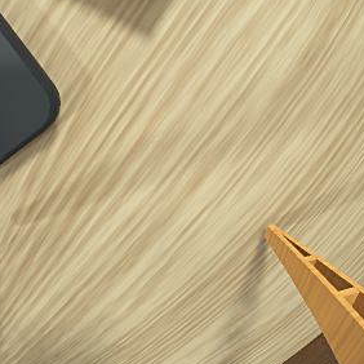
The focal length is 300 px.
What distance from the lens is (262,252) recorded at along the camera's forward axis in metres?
0.131

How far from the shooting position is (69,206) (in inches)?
4.14

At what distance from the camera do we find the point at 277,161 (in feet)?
0.374

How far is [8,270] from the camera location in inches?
4.41

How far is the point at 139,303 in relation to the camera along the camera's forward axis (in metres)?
0.131

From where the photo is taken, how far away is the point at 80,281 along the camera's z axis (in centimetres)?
12.0

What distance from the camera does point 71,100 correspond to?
3.56 inches
